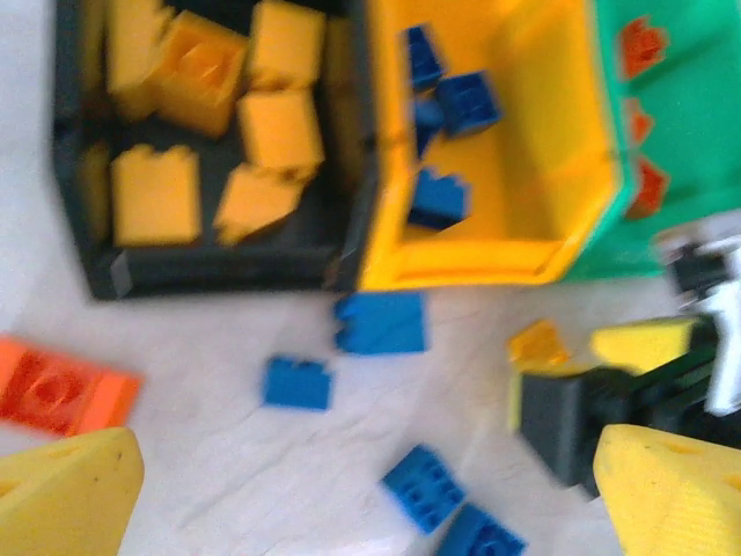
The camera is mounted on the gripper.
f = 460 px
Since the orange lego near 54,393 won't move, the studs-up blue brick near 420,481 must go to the left in the image to meet it.
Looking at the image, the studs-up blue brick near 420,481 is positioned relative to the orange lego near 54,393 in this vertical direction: down.
